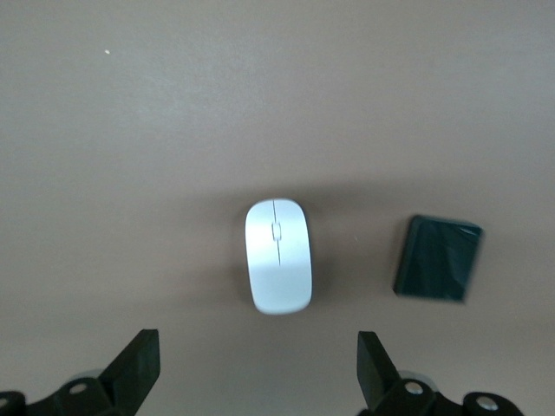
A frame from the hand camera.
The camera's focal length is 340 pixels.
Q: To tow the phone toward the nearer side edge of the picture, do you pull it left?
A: no
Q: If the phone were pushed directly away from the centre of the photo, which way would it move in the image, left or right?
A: right
